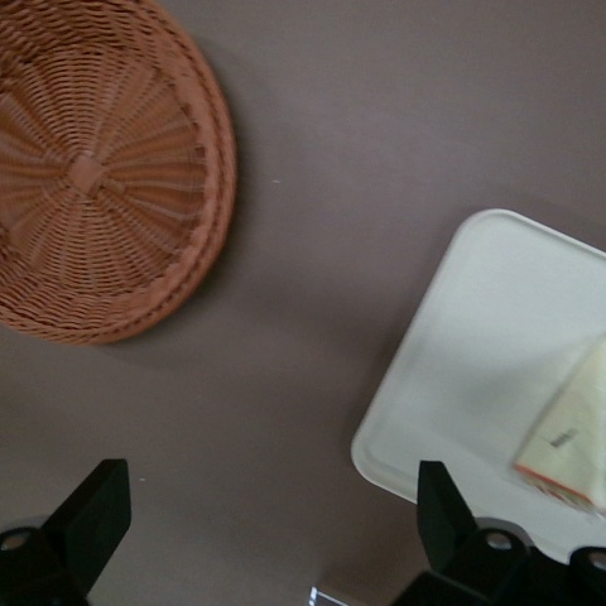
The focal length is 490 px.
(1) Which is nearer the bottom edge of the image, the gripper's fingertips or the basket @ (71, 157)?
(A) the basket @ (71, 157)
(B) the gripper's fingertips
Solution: B
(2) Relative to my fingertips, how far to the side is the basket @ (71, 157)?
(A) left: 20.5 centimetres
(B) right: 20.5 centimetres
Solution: A
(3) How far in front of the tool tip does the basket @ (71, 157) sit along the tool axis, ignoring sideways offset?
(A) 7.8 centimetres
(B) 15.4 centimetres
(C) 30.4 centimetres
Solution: C
